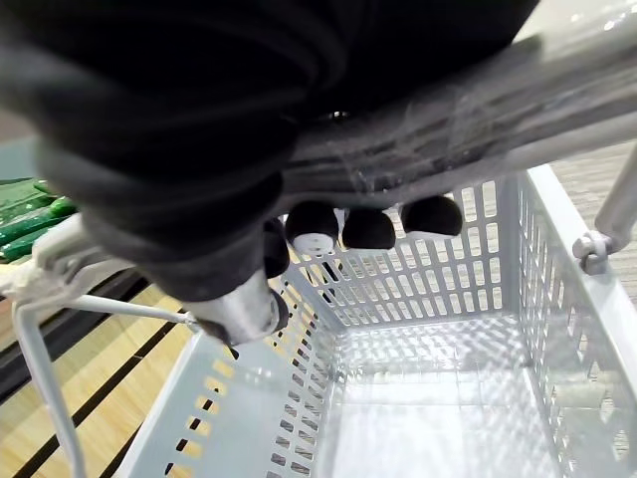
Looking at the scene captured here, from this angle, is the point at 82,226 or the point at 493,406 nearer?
the point at 82,226

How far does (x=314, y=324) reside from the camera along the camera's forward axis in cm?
36.0

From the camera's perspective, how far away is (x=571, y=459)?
201 mm

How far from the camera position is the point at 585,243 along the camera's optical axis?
12.3 cm

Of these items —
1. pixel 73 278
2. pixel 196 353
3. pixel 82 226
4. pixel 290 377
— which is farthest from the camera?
pixel 290 377

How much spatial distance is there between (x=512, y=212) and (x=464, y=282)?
3.75 inches

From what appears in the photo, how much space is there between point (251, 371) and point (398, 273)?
0.17m

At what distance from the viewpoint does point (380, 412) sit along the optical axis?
0.32 m

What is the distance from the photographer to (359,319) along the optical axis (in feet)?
1.26

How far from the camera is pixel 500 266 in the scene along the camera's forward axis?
0.917ft

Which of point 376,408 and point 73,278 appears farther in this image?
point 376,408

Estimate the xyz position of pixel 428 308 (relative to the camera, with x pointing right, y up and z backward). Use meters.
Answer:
(0.134, -0.066, -0.344)

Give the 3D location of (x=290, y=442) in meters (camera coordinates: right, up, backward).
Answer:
(-0.020, -0.184, -0.288)

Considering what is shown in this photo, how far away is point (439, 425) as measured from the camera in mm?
289

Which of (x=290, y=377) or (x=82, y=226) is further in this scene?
(x=290, y=377)

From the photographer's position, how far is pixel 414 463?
277 millimetres

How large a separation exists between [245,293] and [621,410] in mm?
145

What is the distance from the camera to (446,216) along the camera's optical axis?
104mm

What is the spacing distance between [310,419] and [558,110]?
333mm

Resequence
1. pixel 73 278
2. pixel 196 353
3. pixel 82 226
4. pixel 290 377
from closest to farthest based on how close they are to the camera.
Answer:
1. pixel 82 226
2. pixel 73 278
3. pixel 196 353
4. pixel 290 377

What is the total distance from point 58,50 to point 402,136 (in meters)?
0.06

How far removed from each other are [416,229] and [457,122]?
0.05 m

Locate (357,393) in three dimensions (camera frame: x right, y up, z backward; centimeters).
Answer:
(5.3, -16.1, -34.0)
